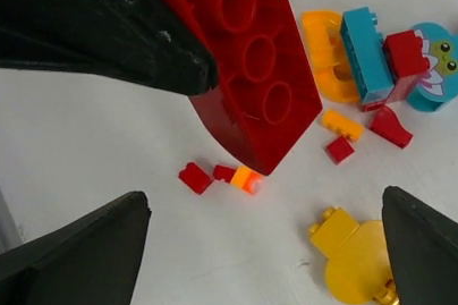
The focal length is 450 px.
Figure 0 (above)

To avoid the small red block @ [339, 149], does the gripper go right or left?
Left.

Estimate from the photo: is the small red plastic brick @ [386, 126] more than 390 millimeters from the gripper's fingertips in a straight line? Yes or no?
No.

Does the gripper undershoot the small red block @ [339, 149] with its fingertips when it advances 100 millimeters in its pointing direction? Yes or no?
Yes.

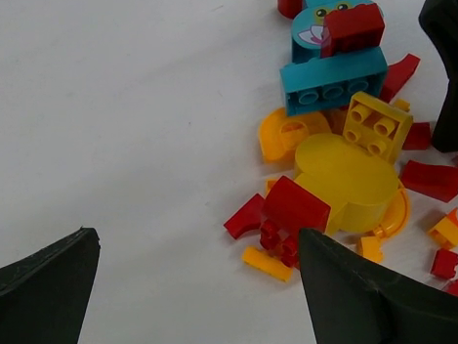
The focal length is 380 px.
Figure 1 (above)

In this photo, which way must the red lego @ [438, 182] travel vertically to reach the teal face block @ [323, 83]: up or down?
Up.

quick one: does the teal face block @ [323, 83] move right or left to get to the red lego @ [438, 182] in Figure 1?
Right.

